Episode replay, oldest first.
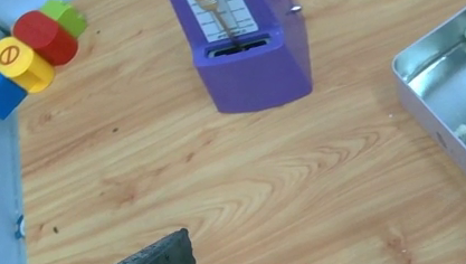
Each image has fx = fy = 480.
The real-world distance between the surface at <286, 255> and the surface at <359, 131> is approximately 0.12 m.
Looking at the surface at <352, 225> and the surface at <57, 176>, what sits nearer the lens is the surface at <352, 225>.
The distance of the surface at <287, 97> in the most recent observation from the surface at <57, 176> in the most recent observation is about 0.24 m.
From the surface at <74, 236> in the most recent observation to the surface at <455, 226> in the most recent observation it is 0.34 m.
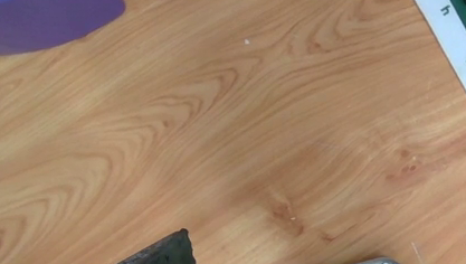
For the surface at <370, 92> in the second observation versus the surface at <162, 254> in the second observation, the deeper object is the surface at <370, 92> in the second observation.
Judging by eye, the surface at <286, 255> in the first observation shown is 0.38 m from the camera.
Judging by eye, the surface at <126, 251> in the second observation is 0.34 m from the camera.
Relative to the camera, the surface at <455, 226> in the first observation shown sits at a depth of 0.34 m.
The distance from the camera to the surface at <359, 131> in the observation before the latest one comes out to 0.41 m.
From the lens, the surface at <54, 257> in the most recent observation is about 0.34 m away.
